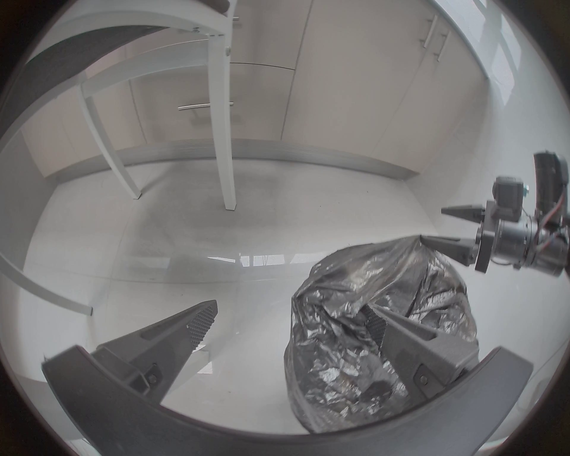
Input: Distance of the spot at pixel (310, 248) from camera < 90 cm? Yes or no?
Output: yes
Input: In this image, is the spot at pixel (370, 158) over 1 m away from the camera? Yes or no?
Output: no
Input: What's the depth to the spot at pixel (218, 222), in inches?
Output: 15.7 in
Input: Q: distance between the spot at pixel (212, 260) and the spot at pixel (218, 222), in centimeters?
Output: 10.7 cm
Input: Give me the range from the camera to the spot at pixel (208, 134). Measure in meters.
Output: 0.402 m
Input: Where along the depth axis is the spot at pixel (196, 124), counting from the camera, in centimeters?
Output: 36.6 cm
